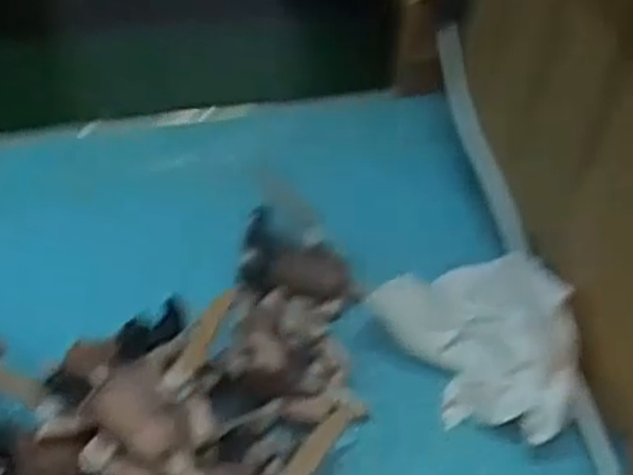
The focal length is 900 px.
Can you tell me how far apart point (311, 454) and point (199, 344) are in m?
0.06

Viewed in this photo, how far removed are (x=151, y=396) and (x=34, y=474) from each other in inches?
1.99

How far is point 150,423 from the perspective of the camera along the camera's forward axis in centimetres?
28.8

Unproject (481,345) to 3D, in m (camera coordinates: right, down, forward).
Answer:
(0.066, 0.043, 0.359)

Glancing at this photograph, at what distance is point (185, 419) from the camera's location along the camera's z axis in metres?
0.29

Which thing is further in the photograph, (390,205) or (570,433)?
(390,205)

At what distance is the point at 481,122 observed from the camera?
42.2cm

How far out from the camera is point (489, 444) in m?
0.34

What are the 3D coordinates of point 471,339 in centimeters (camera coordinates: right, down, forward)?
(6.3, 4.1, 36.4)

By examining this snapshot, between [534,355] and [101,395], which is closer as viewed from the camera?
[101,395]

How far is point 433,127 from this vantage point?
48.1 cm

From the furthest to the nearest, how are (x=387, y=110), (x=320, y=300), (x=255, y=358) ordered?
1. (x=387, y=110)
2. (x=320, y=300)
3. (x=255, y=358)

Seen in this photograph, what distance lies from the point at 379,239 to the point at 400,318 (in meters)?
0.08

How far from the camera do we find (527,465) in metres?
0.34

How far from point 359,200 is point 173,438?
20.0 centimetres

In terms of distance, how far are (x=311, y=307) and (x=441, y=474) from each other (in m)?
0.09

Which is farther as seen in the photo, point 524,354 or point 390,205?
point 390,205

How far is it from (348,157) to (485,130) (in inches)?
3.29

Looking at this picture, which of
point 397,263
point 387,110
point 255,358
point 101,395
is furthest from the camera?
point 387,110

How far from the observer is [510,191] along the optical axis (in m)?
0.40

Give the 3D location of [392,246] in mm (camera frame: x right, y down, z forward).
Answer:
(37, 4, 437)

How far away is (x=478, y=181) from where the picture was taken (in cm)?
41.6

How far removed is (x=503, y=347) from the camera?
1.142 feet
